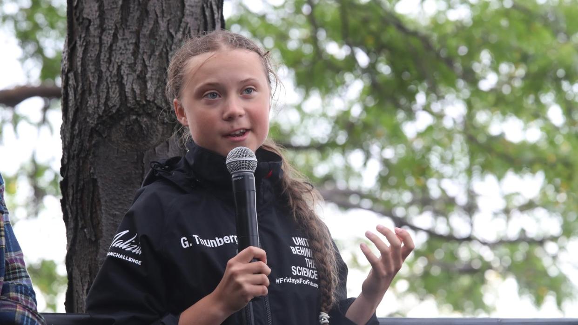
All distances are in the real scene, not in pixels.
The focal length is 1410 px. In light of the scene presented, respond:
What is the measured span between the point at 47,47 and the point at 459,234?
9.71 meters

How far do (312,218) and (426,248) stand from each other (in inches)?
718

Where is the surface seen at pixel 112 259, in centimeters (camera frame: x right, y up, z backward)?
(-53, -29, -421)

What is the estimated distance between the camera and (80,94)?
608 cm

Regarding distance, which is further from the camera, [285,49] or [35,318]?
[285,49]

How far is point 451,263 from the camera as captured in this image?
963 inches

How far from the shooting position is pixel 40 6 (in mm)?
14859

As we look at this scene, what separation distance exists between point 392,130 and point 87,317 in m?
11.6

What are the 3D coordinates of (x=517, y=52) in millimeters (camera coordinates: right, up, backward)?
(2308, 1113, -14242)

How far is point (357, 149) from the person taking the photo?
1730 centimetres

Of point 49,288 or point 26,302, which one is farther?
point 49,288

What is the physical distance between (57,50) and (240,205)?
459 inches

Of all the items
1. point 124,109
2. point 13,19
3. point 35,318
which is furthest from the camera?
point 13,19

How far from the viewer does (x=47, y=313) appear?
14.1 feet

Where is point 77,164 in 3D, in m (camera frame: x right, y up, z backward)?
(-0.90, -0.01, -6.03)

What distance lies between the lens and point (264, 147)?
16.6 ft

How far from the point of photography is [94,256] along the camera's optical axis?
236 inches

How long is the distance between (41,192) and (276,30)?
4.04 metres

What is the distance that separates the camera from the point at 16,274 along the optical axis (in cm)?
378

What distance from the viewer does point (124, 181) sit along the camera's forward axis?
5.95m

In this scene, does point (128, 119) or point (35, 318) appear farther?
point (128, 119)

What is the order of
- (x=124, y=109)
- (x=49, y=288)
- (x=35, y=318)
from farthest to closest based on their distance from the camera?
(x=49, y=288), (x=124, y=109), (x=35, y=318)

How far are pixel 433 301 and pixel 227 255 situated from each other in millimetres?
27397
